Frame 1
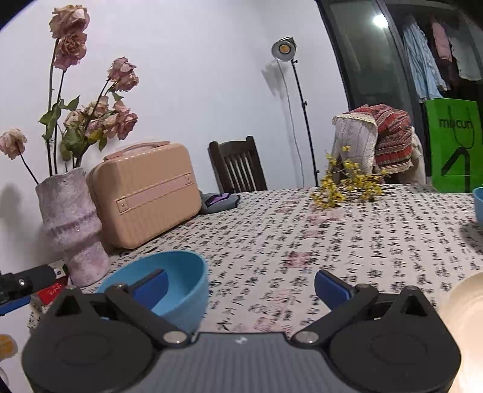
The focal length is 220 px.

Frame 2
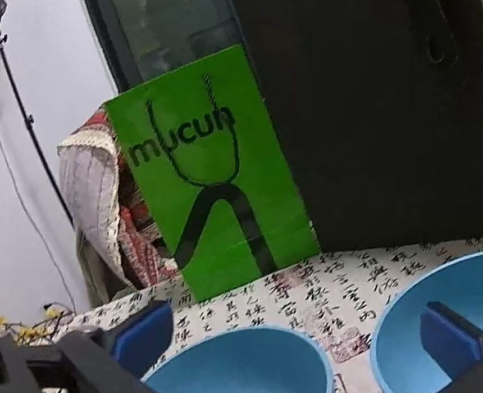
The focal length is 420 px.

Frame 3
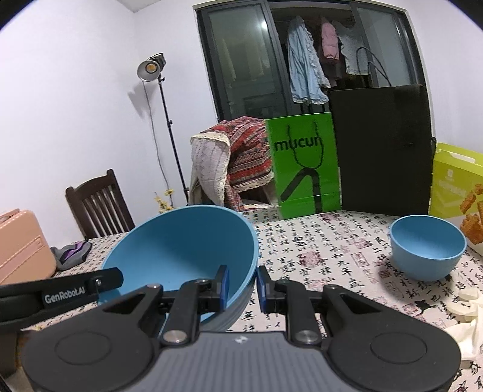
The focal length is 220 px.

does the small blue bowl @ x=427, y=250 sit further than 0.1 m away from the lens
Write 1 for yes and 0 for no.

1

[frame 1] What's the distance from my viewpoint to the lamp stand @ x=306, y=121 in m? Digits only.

1.71

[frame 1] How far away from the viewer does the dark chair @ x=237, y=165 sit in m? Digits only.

1.22

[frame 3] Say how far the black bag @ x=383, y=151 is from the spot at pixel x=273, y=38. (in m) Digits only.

1.91

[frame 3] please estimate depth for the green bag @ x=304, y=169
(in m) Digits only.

0.58

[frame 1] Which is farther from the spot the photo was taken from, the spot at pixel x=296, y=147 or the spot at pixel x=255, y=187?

spot at pixel x=296, y=147

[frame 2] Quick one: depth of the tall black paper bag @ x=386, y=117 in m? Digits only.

0.41

